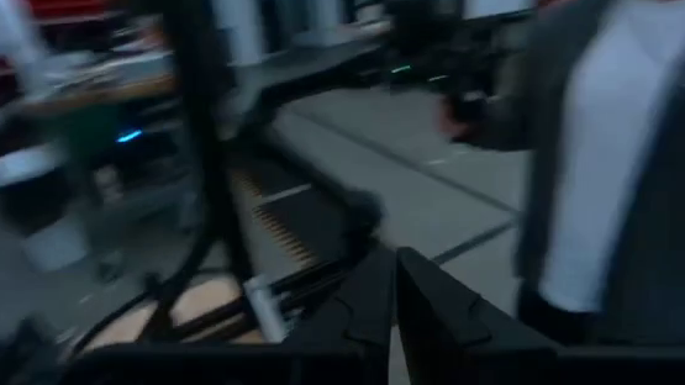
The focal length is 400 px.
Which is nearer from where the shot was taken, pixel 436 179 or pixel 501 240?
pixel 501 240

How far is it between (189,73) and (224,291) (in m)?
0.379

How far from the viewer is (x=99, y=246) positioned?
7.301ft

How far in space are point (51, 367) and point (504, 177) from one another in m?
2.614

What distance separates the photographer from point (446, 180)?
8.773 ft

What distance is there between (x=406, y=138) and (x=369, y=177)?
712 millimetres

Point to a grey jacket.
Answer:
(657, 147)

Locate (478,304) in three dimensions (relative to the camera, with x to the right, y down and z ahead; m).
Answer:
(0.024, 0.020, 0.070)

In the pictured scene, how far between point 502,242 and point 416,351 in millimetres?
2169

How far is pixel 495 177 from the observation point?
2.668 m

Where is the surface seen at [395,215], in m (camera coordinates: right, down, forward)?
(0.317, 0.136, 2.357)

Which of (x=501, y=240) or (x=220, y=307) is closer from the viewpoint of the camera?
(x=220, y=307)

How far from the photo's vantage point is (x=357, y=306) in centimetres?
7.0

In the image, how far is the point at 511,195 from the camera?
245.0 centimetres

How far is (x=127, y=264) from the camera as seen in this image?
2.065 meters

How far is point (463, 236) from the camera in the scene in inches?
83.89

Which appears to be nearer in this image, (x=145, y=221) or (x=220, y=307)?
(x=220, y=307)

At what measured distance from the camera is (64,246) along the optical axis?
6.891 feet
